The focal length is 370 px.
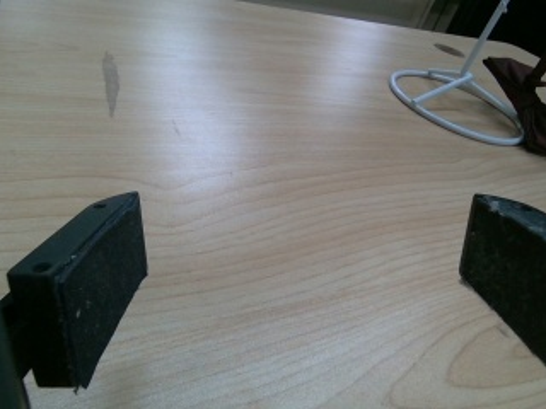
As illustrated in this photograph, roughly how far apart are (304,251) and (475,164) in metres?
0.184

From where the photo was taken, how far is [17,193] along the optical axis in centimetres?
15.7

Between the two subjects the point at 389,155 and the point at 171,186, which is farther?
the point at 389,155

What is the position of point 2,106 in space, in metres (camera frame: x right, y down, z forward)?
(-0.148, -0.054, 0.198)

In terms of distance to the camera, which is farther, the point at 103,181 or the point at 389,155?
the point at 389,155

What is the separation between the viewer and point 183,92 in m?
0.255

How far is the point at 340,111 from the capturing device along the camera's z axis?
0.957 feet

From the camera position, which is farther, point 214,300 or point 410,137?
point 410,137

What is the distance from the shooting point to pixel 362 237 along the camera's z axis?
19.0cm

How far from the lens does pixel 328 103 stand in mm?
299

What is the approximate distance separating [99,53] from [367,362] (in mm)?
270

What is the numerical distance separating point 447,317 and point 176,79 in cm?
22.9

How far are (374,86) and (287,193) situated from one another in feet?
0.670

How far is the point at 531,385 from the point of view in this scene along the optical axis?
14.7cm

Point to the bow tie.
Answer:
[540, 109]

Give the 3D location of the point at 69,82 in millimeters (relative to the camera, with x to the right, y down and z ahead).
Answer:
(-129, -77, 230)

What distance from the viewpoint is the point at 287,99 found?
0.941ft

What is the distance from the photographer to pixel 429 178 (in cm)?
24.9
